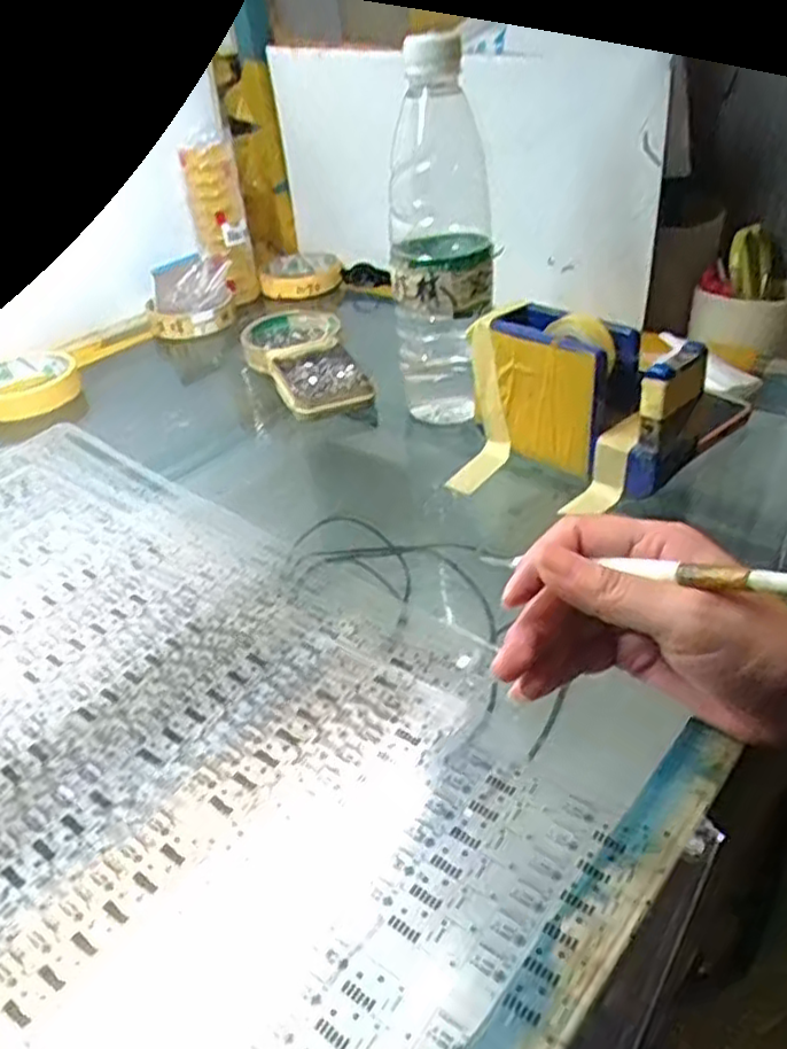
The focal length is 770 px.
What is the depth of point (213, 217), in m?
0.741
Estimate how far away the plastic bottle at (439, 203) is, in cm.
48.9
